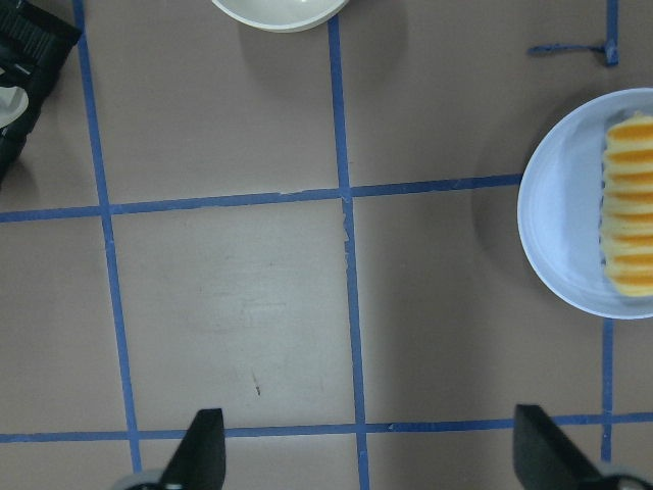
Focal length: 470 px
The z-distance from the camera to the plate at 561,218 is 43.9 cm.
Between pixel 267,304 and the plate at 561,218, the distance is 29.3 cm.
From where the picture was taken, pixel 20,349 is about 49.8 cm away.
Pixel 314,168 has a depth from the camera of 45.1 cm.
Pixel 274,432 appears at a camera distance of 49.3 cm.
